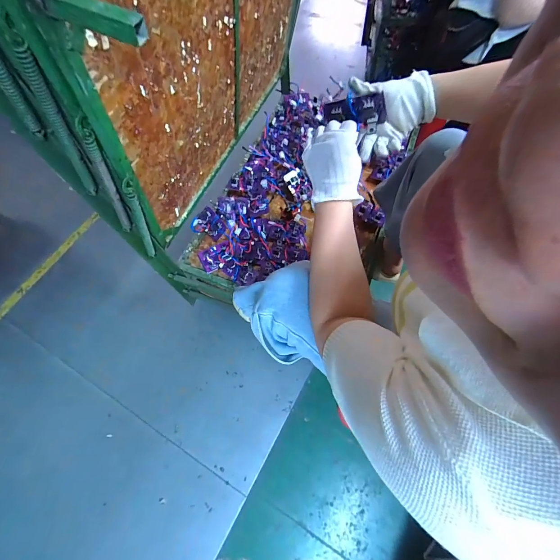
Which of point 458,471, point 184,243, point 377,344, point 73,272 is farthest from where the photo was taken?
point 73,272

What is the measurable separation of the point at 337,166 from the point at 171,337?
3.042 ft

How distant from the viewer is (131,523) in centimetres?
89.9

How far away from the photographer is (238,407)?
3.290 feet

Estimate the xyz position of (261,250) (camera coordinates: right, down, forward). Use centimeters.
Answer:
(-5.3, -8.4, 84.0)

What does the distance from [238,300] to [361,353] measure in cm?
38.7

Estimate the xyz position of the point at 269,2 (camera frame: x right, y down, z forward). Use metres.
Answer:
(-0.026, -0.688, 0.728)

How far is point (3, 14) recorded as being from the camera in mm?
303

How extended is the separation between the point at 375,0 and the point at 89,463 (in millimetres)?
2140

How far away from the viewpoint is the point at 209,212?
2.946 feet

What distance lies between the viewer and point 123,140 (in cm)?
46.8

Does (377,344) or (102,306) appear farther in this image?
(102,306)

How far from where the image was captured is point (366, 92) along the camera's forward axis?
0.478 m

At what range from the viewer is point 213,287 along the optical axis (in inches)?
33.40

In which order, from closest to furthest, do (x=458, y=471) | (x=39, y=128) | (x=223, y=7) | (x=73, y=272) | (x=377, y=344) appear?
1. (x=458, y=471)
2. (x=377, y=344)
3. (x=39, y=128)
4. (x=223, y=7)
5. (x=73, y=272)

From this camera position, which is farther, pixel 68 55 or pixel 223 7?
pixel 223 7

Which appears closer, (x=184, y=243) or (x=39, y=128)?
(x=39, y=128)

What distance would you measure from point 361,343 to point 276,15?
0.932 m

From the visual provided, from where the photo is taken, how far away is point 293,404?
39.21 inches

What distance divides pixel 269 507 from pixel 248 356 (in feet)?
1.495

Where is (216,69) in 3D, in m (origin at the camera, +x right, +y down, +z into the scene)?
(-0.137, -0.454, 0.634)

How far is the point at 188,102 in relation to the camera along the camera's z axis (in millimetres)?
591

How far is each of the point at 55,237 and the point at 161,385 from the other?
1.185 metres
